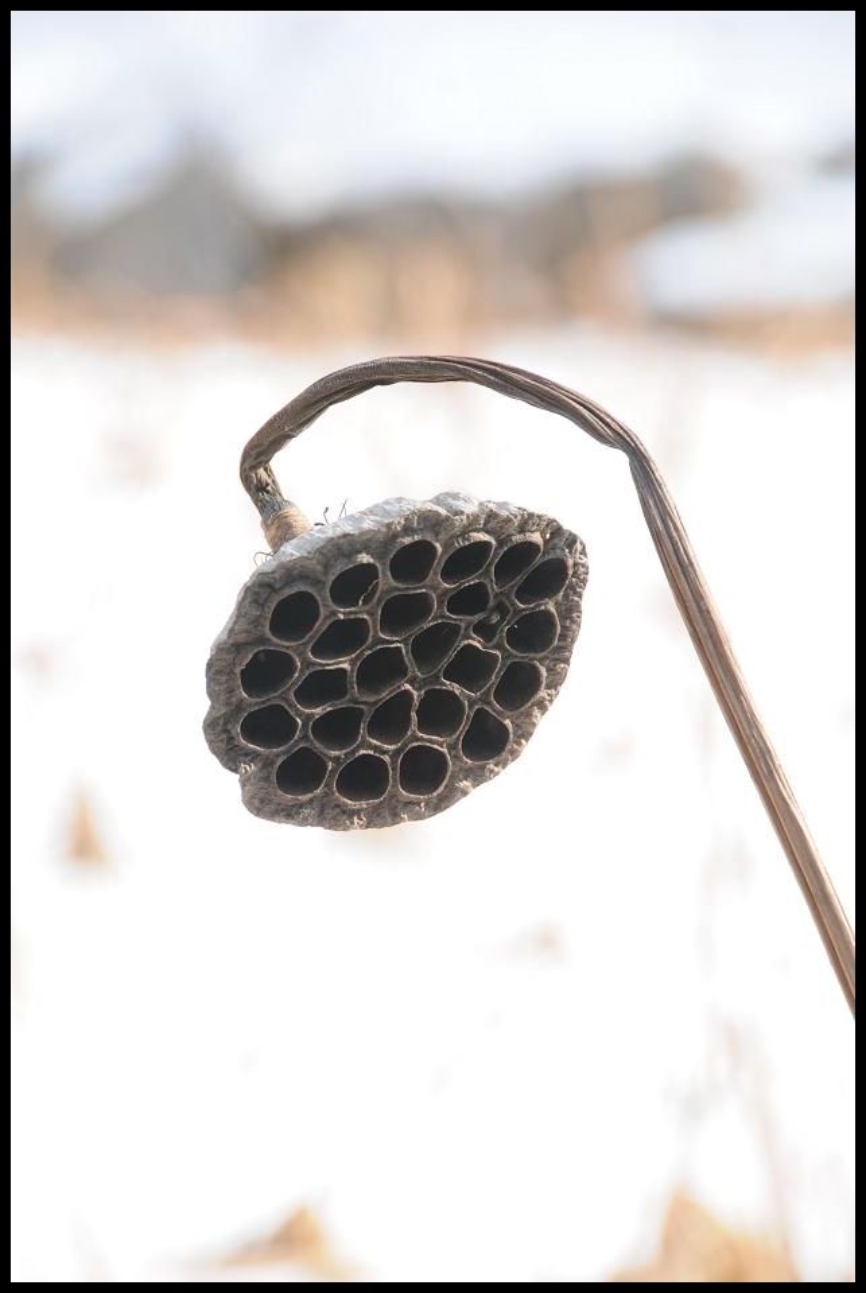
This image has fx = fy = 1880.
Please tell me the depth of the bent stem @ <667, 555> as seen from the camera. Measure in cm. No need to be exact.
Around 44 cm
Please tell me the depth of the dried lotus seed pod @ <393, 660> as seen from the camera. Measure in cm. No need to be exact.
Around 46 cm
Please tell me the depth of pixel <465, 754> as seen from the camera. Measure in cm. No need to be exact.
Around 48 cm
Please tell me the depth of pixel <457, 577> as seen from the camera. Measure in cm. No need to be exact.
Around 45 cm
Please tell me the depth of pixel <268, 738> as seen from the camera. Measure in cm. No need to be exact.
Around 45 cm
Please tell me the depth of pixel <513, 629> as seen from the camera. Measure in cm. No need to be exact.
Around 48 cm
